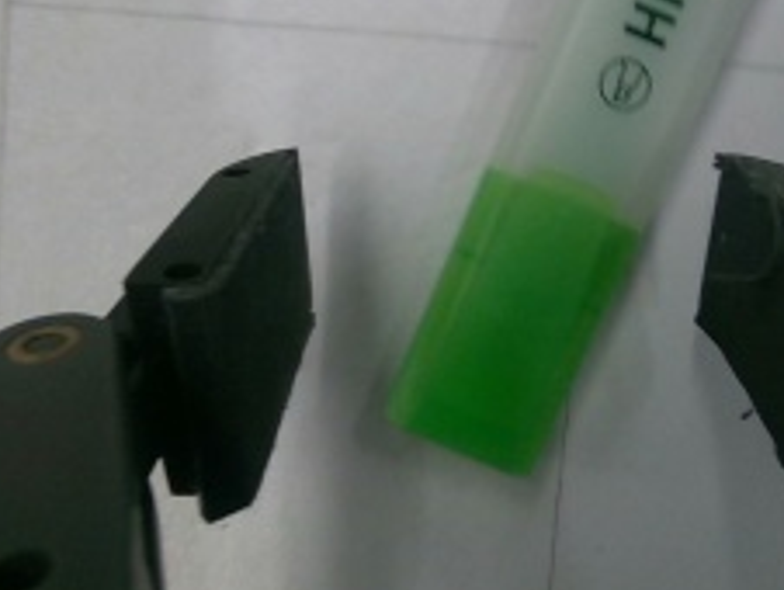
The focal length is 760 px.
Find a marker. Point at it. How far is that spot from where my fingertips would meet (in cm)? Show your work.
Where the fingertips would meet: at (491, 248), depth ≈ 10.8 cm
Marker: at (633, 50), depth ≈ 11.2 cm
Ahead = object depth - fingertip depth = 11.2 - 10.8 = 0.4 cm
Right of the fingertips ≈ 2.1 cm
Down from the fingertips ≈ -3.0 cm
Distance = √(ahead² + right² + down²) = √(0.4² + 2.1² + (-3.0)²) = 3.7 cm
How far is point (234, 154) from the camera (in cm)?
11.8
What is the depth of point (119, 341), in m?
0.076
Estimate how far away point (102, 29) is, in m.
0.116
